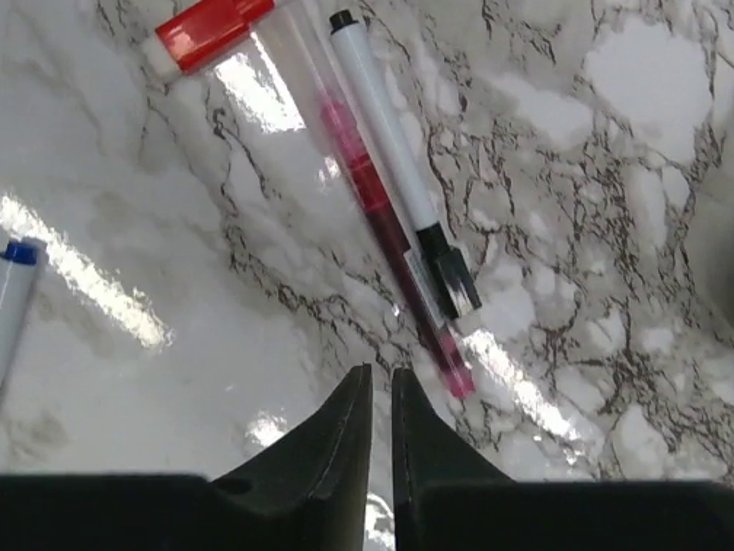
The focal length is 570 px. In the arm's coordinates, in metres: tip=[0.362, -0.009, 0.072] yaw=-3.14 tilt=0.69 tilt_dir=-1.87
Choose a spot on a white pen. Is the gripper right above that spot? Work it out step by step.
White pen: at (456, 292)
Where the gripper would land: (350, 329)
Gap right in the picture ≈ 0.034 m
Gap up in the picture ≈ 0.015 m
Picture right, in the arm's axes = (cos(yaw), sin(yaw)) = (cos(-3.14), sin(-3.14)) = (-1.000, -0.002)
Picture up, in the arm's axes = (-sin(yaw), cos(yaw)) = (0.002, -1.000)
Move = gap right × picture right + gap up × picture up = 0.034 × (-1.000, -0.002) + 0.015 × (0.002, -1.000) = (-0.034, -0.015) m
Target = tip + move = (0.362, -0.009) + (-0.034, -0.015) = (0.328, -0.024) m
Distance to move = √((-0.034)² + (-0.015)²) = 0.037 m
Lined up (within 0.02 m)? 0.037 ≥ 0.02, so no
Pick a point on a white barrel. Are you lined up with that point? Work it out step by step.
White barrel: at (350, 40)
Where the gripper would land: (350, 329)
Gap right in the picture ≈ 0.000 m
Gap up in the picture ≈ 0.094 m
Picture right, in the arm's axes = (cos(yaw), sin(yaw)) = (cos(-3.14), sin(-3.14)) = (-1.000, -0.002)
Picture up, in the arm's axes = (-sin(yaw), cos(yaw)) = (0.002, -1.000)
Move = gap right × picture right + gap up × picture up = 0.000 × (-1.000, -0.002) + 0.094 × (0.002, -1.000) = (0.000, -0.094) m
Target = tip + move = (0.362, -0.009) + (0.000, -0.094) = (0.362, -0.103) m
Distance to move = √(0.000² + (-0.094)²) = 0.094 m
Lined up (within 0.02 m)? 0.094 ≥ 0.02, so no
